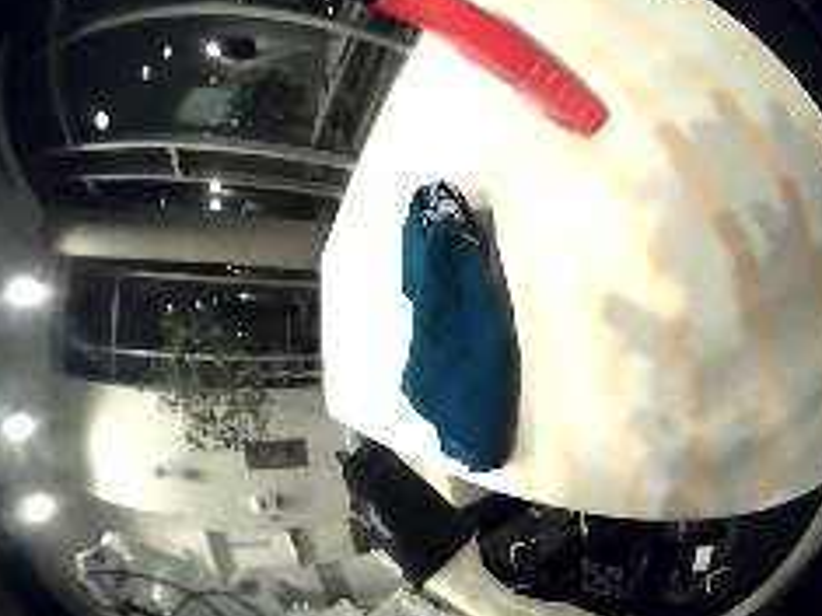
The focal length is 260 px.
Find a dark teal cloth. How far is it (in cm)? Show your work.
Pixel: (459, 372)
Edges: (414, 327), (508, 327)
Apparent size = 508 - 414 = 94 px
Real size ≈ 10.2 cm
Depth = focal length × real size / apparent size = 260 × 10.2 / 94 = 28.2 cm
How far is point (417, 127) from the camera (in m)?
0.548
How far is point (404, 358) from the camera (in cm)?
52.7
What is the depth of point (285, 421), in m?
2.777
